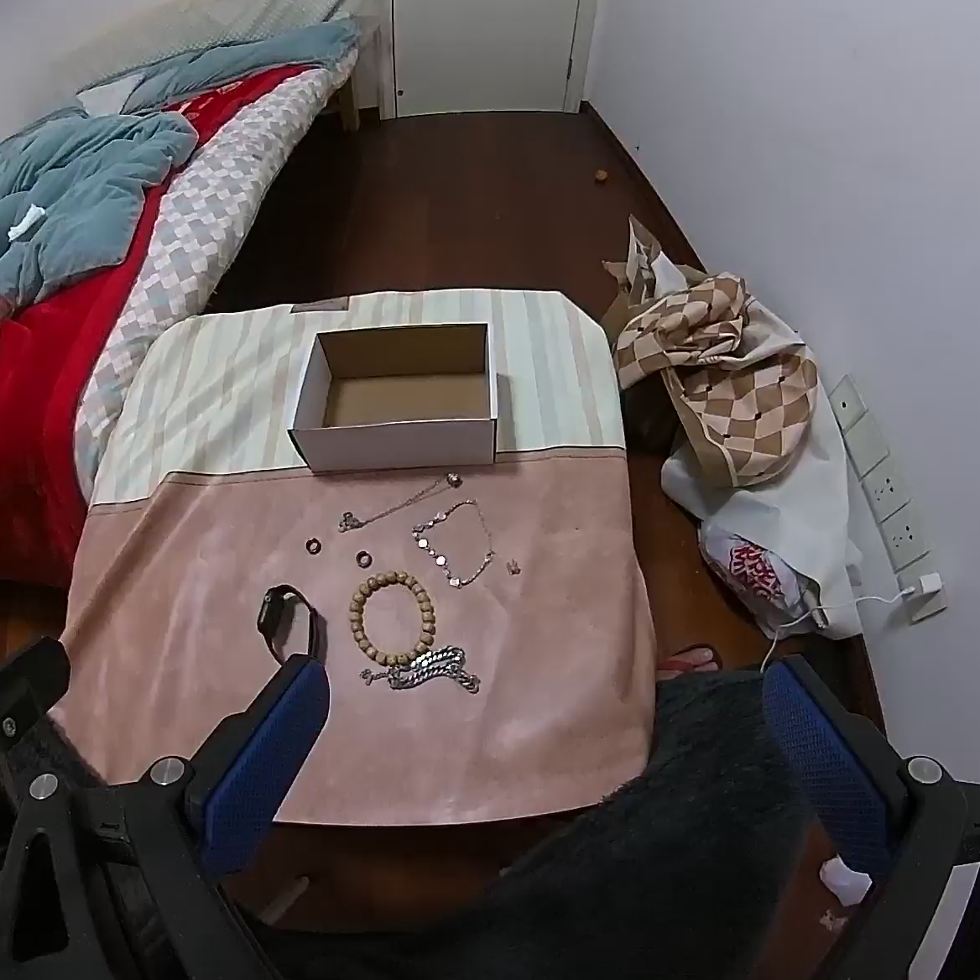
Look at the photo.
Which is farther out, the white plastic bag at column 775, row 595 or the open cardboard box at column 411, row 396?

Farther: the white plastic bag

